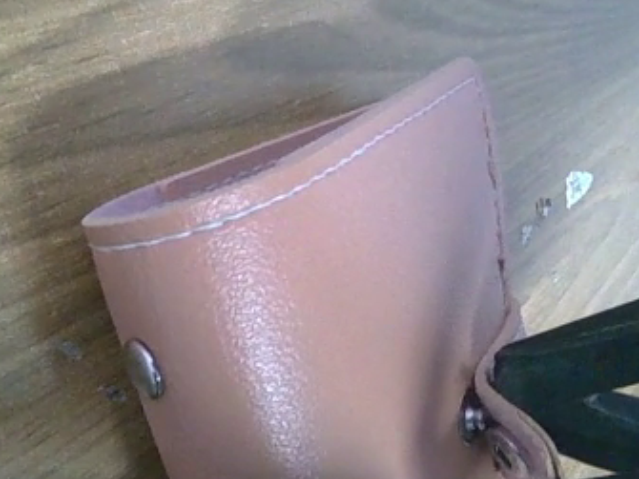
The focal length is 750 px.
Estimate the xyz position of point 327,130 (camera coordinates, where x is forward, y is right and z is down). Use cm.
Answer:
(10.3, 0.1, -1.5)

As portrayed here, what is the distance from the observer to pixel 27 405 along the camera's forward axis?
79 mm

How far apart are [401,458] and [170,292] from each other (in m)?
0.041

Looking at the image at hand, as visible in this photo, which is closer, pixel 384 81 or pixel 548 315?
pixel 384 81

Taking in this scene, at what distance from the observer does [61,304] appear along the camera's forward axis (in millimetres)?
82

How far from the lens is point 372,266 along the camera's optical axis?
8.9cm

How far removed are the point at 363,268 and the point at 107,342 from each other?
3.1 cm

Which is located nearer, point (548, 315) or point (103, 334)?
point (103, 334)

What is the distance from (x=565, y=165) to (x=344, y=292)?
0.409 ft

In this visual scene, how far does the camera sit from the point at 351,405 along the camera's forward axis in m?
0.086

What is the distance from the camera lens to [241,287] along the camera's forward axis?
74 mm

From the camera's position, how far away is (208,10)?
3.92 inches

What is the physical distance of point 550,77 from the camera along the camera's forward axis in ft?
0.602

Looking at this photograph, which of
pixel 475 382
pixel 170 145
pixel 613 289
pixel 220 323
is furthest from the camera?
pixel 613 289

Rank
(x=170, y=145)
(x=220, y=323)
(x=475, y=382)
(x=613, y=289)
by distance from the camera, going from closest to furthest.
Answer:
(x=220, y=323) → (x=170, y=145) → (x=475, y=382) → (x=613, y=289)

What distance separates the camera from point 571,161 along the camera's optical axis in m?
0.194

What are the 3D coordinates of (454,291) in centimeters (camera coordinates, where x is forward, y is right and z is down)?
(10.9, 1.9, 0.8)

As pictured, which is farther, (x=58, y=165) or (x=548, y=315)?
(x=548, y=315)

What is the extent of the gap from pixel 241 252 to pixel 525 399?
0.207 feet

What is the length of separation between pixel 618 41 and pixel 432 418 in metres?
0.156

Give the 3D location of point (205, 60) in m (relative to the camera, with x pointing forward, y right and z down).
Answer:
(0.099, -0.015, -0.023)

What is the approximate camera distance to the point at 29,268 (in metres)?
0.079

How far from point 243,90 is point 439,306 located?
40 mm
